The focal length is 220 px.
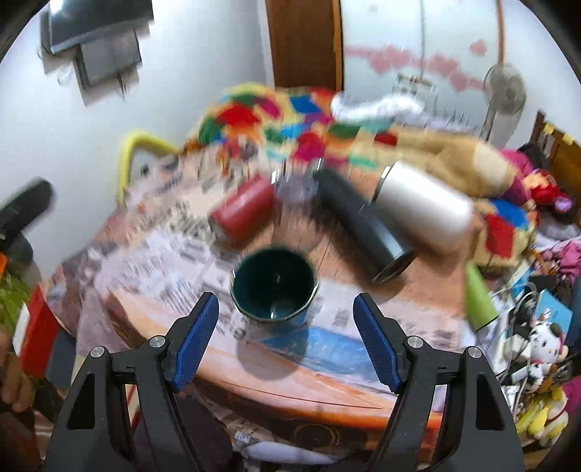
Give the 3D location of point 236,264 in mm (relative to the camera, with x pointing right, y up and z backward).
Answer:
(-68, -34, -318)

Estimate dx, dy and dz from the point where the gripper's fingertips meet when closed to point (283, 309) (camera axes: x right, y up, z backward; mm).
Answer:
(-1, -45, -126)

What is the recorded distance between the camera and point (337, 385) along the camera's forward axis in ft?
0.656

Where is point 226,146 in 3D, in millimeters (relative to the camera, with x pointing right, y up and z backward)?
(-179, 297, -650)

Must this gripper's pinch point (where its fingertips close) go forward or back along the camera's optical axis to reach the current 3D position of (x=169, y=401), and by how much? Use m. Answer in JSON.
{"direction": "back", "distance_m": 0.081}

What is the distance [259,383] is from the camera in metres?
0.211

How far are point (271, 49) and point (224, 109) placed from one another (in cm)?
234.6

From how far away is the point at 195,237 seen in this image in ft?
1.198

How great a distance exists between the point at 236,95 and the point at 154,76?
882mm

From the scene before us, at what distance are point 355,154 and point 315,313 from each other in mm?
559

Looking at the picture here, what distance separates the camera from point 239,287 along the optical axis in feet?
0.658

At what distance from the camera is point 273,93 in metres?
0.911

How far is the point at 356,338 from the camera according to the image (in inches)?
9.10

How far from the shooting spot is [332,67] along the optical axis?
2.053m

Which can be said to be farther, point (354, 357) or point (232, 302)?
point (232, 302)

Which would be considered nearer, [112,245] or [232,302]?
[232,302]

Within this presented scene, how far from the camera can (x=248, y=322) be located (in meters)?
0.260

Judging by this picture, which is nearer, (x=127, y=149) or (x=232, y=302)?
(x=232, y=302)

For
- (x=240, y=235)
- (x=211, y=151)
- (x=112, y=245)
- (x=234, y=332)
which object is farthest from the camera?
(x=211, y=151)

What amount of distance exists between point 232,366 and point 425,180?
34.8 centimetres

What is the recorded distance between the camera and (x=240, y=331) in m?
0.254

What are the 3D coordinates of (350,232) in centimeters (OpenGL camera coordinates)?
(8.5, 1.0, -27.3)

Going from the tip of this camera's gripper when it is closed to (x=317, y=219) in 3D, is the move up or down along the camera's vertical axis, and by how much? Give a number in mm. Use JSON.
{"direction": "up", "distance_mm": 64}

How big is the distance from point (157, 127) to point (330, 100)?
118.6 centimetres

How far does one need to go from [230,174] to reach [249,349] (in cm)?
47.8

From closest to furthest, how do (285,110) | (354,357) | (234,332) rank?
(354,357)
(234,332)
(285,110)

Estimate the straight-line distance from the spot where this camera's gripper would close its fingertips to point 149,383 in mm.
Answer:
90
